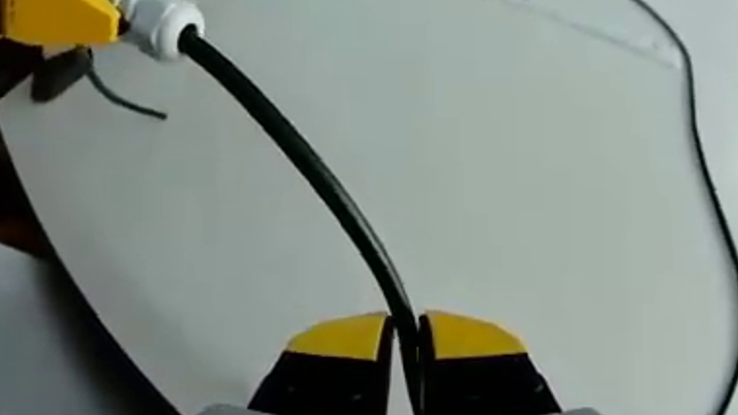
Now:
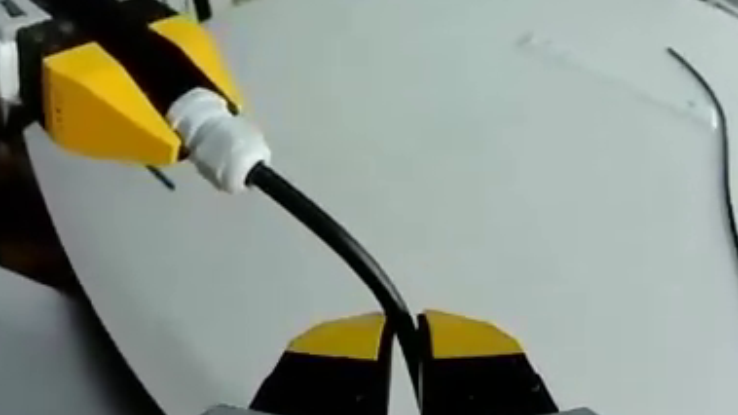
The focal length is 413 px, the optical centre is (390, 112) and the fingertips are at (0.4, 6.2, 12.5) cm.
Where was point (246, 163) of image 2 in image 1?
[178, 24]
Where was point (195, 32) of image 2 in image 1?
out of view
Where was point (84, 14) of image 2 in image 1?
out of view
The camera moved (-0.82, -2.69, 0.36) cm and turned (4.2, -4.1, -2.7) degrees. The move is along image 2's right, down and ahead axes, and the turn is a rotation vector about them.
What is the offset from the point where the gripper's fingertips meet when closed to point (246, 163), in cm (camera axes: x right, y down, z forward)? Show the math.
In image 1: (178, 24)
Lens distortion: too large to triangulate
Depth ≈ 10.7 cm
Right of the camera ≈ -3.9 cm
Down from the camera ≈ 1.4 cm
Offset = (right, down, depth) − fingertips = (-3.9, 1.4, 10.7) − (0.4, 6.2, 12.5) = (-4.3, -4.8, -1.8) cm
Would the fingertips close on that exact spot? no
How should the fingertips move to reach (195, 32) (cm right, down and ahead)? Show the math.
In image 1: out of view, so can't triangulate
Depth ≈ 14.1 cm
Right of the camera ≈ -7.3 cm
Down from the camera ≈ -3.0 cm
Offset = (right, down, depth) − fingertips = (-7.3, -3.0, 14.1) − (0.4, 6.2, 12.5) = (-7.7, -9.2, 1.6) cm
Would the fingertips close on that exact spot? no
